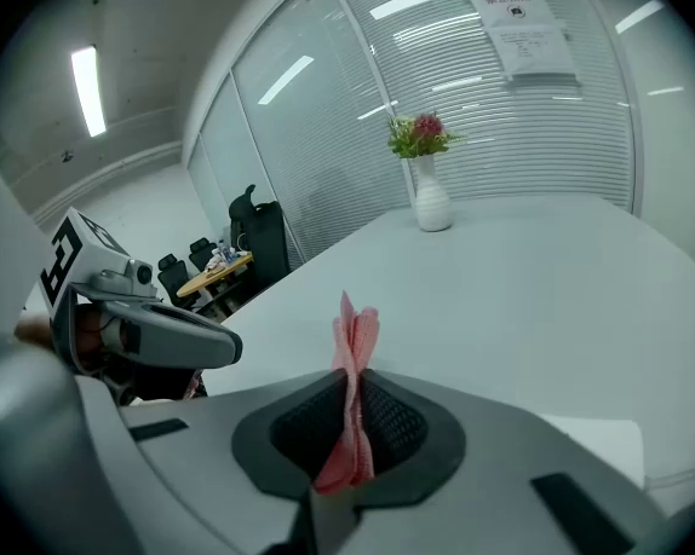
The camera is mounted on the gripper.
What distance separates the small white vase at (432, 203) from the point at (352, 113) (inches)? About 32.6 in apart.
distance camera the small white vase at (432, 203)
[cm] It's roughly 43.9 cm from the lens.
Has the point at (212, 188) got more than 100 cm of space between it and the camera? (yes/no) yes
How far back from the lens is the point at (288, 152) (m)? Roughly 1.195 m from the viewpoint.
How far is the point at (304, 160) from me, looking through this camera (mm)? It's 1161 mm away.
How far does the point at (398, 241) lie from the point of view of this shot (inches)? Somewhere near 19.8 in.
